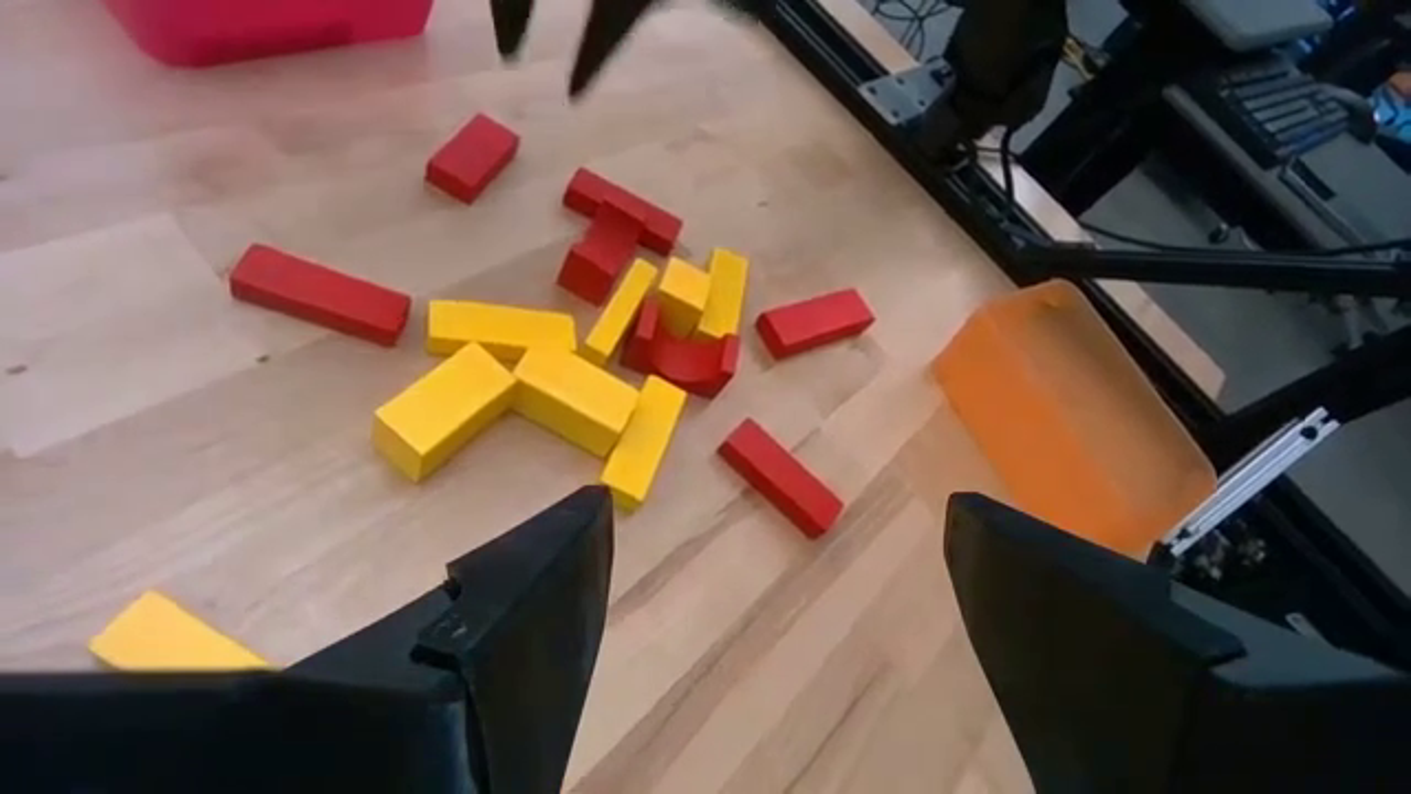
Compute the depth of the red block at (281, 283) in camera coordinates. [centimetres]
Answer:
Around 33.4 centimetres.
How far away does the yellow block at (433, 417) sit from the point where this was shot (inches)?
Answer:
Maybe 12.6 inches.
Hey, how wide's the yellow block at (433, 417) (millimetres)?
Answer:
Somewhere near 34 millimetres.
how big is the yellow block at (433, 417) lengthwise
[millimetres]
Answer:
Maybe 65 millimetres.
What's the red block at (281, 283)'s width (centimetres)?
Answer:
2.7 centimetres, roughly.
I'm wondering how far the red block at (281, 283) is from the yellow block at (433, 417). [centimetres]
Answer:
About 10.1 centimetres apart.
